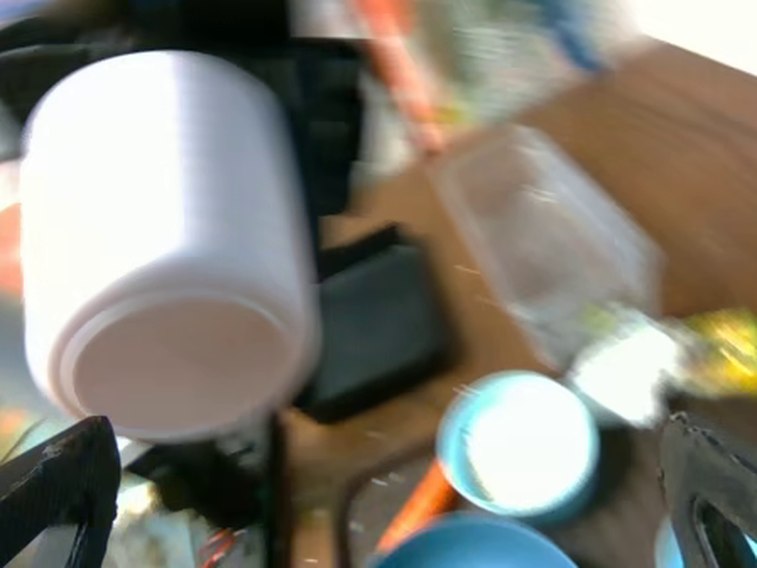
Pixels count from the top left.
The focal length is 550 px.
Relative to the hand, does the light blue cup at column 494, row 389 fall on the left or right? right
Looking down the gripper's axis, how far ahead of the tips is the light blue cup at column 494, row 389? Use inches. 12.9 inches
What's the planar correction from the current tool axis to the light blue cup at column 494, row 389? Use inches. 3.5 inches right and 9.3 inches down
